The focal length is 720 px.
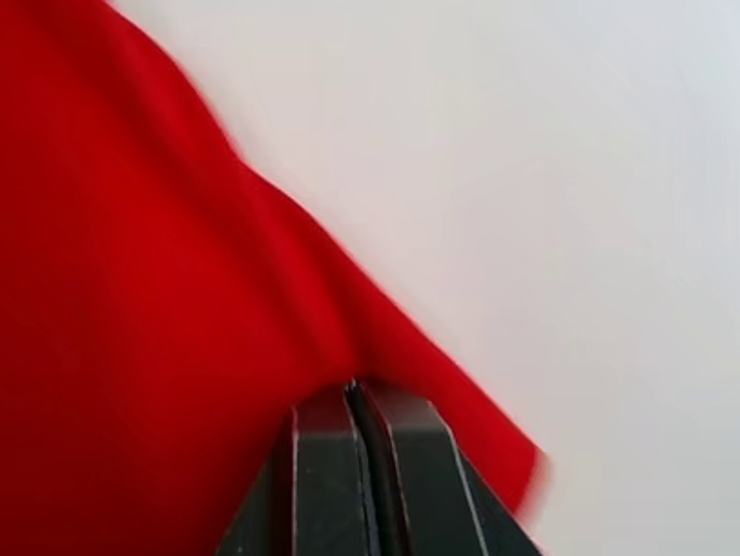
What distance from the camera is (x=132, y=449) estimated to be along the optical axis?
8.4 centimetres

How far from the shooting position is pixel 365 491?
2.64 inches

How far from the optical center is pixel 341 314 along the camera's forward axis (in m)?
0.098

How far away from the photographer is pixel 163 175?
9.5 cm

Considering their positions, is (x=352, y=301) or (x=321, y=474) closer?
(x=321, y=474)

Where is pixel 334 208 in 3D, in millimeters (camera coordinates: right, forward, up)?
(-5, 99, 9)

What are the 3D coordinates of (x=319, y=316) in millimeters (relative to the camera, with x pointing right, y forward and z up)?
(-7, 97, -5)

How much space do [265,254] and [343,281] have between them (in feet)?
0.038

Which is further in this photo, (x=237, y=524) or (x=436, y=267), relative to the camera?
(x=436, y=267)

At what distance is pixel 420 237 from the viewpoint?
102 mm

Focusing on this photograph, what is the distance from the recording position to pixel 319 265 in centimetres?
9.9

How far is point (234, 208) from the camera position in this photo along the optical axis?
9.6 cm

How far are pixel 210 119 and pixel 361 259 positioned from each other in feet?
0.093

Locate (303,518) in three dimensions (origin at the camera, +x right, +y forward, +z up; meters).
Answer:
(-0.006, 0.062, -0.022)

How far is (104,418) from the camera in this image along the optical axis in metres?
0.084

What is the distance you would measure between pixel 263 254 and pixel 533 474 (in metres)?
0.048

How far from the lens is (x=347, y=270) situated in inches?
3.90

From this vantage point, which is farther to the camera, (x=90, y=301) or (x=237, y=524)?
(x=90, y=301)

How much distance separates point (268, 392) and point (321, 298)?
0.048 ft
